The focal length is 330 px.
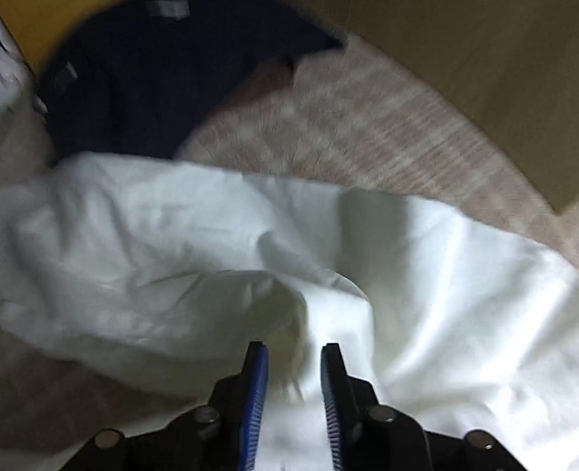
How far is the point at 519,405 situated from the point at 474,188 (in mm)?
150

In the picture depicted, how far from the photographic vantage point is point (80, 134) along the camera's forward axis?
237 mm

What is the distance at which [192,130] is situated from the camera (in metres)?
0.248

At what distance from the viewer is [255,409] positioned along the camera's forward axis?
7.8cm

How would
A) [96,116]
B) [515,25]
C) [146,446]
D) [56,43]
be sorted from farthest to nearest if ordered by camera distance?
[56,43]
[96,116]
[515,25]
[146,446]

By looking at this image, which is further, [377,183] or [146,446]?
[377,183]

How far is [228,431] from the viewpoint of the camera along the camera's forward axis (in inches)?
2.61

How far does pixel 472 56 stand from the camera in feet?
0.670

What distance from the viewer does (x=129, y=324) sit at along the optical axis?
17.8 centimetres

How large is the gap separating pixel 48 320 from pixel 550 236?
37.7 centimetres

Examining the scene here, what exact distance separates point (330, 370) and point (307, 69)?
0.257m

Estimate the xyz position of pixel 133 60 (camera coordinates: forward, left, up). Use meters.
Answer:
(0.246, 0.141, 0.163)

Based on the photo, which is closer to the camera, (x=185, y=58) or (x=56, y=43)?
(x=185, y=58)

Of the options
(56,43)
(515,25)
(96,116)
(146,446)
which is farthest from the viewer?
(56,43)

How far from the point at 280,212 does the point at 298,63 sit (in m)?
0.158

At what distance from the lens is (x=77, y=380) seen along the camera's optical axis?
18.0cm

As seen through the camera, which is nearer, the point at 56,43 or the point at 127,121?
the point at 127,121

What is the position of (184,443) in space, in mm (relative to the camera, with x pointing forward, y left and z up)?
(57, 23, -44)

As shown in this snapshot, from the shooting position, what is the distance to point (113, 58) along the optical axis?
25.3cm

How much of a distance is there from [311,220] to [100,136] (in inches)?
7.49

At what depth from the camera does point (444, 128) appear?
23.4cm

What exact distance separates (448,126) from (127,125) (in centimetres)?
26.0

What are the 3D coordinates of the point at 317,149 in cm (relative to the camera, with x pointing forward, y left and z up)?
(22.5, -1.9, 6.1)
